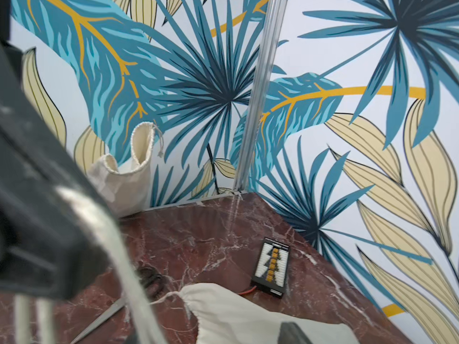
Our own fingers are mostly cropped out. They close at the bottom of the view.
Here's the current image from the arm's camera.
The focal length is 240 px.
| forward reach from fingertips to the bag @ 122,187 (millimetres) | 315 |
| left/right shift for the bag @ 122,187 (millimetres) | 164 to the left |
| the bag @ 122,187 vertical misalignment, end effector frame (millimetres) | 84 down |
